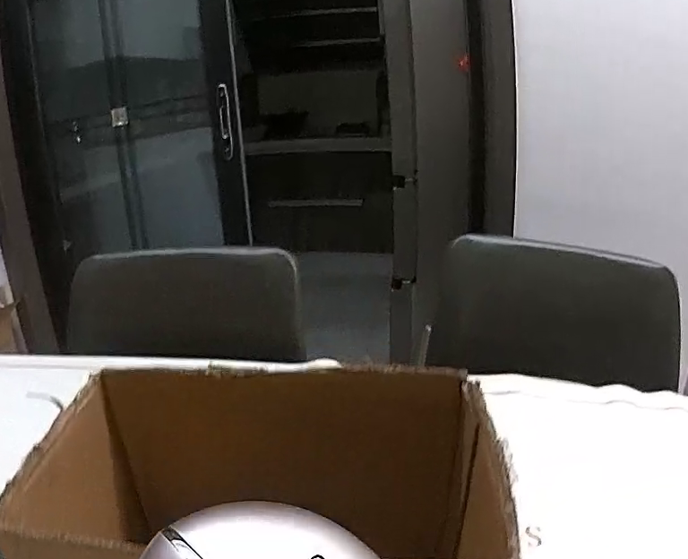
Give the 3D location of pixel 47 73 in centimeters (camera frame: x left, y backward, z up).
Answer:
(88.7, -149.9, 71.7)

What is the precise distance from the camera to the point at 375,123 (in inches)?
130.17

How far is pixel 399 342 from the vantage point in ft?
5.949

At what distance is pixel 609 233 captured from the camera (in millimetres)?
1330

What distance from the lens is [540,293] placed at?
760mm

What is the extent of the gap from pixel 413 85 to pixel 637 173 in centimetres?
64.5

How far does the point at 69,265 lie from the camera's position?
171.3 cm

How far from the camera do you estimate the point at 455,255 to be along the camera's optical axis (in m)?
0.793

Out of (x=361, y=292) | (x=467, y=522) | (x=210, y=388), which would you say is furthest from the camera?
(x=361, y=292)

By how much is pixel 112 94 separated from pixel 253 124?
195.1cm

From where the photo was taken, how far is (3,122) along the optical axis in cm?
150.7

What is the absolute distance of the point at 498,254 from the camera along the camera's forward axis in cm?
78.0

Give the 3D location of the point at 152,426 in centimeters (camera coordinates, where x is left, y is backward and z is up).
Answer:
(12.1, -32.6, -9.1)

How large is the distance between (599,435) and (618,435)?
0.022m

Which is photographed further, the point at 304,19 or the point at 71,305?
the point at 304,19

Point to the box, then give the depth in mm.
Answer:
[266,442], 326 mm

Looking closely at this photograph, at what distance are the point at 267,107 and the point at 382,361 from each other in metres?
1.970

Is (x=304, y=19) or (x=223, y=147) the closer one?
(x=223, y=147)
